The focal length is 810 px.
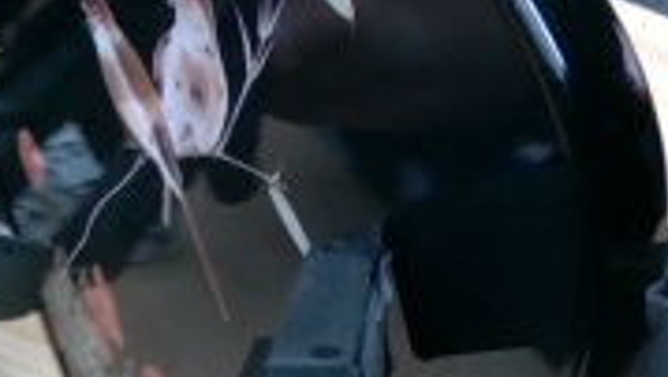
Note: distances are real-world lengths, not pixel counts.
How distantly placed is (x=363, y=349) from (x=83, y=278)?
0.151 metres

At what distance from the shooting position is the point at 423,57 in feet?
0.300

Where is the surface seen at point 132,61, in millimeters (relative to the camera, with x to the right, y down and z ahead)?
(-39, -25, 167)

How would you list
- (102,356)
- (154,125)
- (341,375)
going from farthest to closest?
1. (102,356)
2. (154,125)
3. (341,375)

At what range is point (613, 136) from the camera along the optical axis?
0.081 m

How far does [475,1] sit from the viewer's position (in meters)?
0.085

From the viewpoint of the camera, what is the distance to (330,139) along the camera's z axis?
0.111 meters

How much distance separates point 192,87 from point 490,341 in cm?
7.7

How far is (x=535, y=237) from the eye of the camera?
0.086m

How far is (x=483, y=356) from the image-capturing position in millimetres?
96

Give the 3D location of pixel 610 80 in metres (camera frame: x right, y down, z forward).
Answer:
(0.029, -0.011, 0.082)

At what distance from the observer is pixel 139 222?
0.183 meters

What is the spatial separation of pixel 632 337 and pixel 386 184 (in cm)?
3.5

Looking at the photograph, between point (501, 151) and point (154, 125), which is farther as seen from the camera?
point (154, 125)

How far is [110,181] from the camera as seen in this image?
0.188m

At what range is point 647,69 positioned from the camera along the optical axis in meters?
0.421

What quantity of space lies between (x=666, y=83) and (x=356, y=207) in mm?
348

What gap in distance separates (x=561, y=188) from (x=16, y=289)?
0.178 m

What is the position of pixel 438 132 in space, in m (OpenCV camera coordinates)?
(0.012, -0.006, 0.093)

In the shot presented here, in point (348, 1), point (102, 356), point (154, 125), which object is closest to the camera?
point (348, 1)

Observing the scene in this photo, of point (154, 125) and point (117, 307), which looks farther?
point (117, 307)

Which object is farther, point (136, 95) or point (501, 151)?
point (136, 95)
